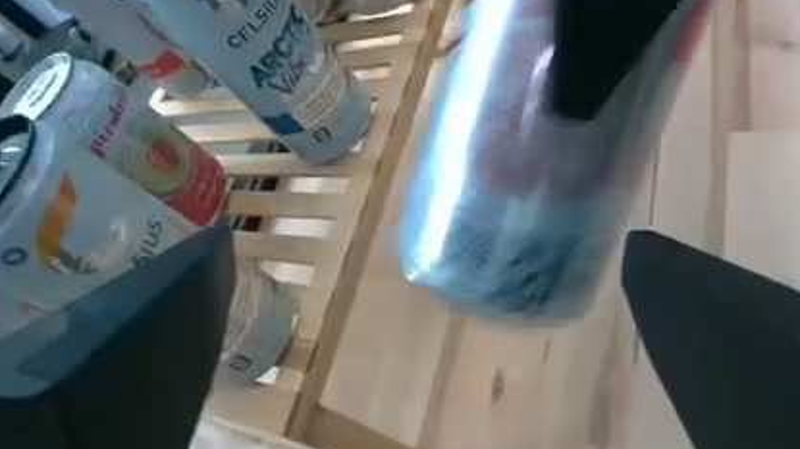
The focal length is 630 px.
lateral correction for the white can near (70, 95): left
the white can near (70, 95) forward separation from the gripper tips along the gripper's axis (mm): 199
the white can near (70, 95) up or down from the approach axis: down
